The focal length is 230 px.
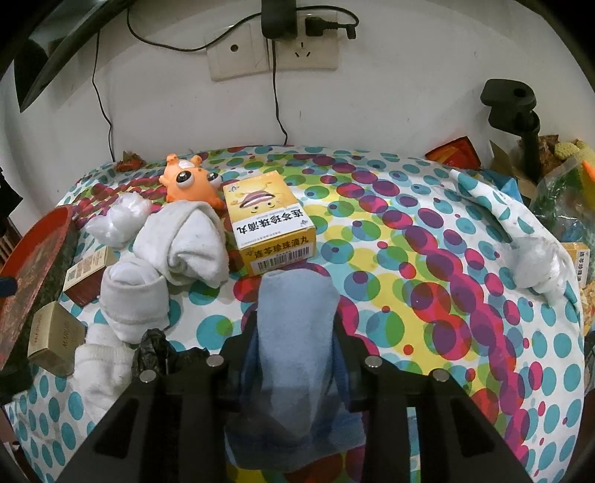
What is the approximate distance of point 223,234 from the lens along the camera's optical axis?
15.2 centimetres

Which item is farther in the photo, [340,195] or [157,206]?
[157,206]

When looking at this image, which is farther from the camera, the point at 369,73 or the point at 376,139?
the point at 376,139

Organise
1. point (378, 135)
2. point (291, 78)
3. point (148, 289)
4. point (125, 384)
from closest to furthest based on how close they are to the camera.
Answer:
point (125, 384) < point (148, 289) < point (291, 78) < point (378, 135)

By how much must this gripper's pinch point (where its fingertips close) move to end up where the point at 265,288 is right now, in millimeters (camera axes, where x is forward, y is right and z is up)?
(-27, -14, 22)

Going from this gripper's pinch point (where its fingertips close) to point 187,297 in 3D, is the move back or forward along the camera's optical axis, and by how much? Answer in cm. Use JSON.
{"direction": "forward", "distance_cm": 2.2}

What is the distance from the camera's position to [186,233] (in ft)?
0.42

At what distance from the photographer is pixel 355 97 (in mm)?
233

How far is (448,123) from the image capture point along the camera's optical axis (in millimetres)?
221

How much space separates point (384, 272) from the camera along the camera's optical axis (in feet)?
0.50

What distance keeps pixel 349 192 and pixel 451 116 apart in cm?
20.4

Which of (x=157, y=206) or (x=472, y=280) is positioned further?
(x=157, y=206)

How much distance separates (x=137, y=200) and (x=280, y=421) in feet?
0.76

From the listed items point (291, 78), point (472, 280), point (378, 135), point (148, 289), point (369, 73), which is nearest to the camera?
point (148, 289)

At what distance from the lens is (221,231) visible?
5.90 inches

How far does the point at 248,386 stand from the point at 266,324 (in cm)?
2.8

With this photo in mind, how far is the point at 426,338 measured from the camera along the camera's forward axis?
0.383ft

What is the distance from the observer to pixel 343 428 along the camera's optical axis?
83 millimetres

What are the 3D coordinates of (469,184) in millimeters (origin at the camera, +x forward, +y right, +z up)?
(179, 185, 76)

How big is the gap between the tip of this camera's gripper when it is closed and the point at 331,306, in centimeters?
3.5

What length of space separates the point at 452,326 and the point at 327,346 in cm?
9.4

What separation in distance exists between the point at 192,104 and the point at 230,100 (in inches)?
2.56

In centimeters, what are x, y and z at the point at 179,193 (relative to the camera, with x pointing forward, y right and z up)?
(18.1, -10.3, 5.7)

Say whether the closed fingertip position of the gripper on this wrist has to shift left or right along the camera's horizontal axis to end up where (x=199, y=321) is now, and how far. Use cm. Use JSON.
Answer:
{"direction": "left", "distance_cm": 6.3}

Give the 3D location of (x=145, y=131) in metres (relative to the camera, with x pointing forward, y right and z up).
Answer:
(0.302, -0.266, 0.226)

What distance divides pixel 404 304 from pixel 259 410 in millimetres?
107

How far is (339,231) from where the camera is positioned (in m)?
0.18
